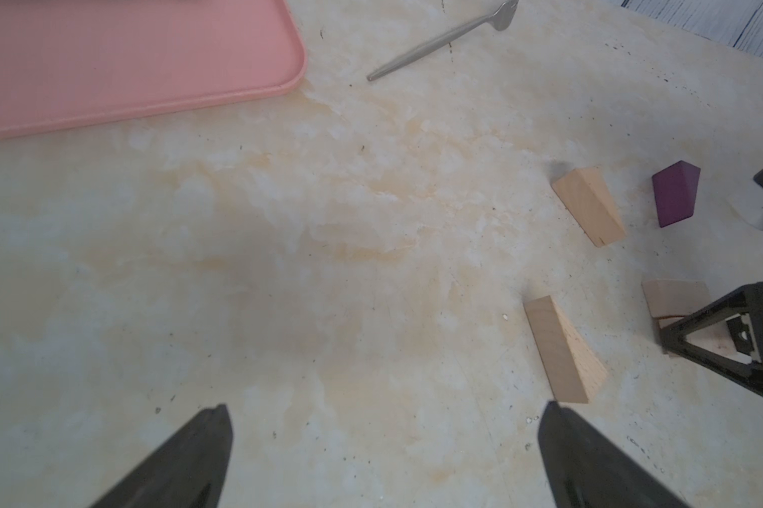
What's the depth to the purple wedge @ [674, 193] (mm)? 319 millimeters.
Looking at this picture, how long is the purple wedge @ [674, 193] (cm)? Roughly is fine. 5 centimeters.
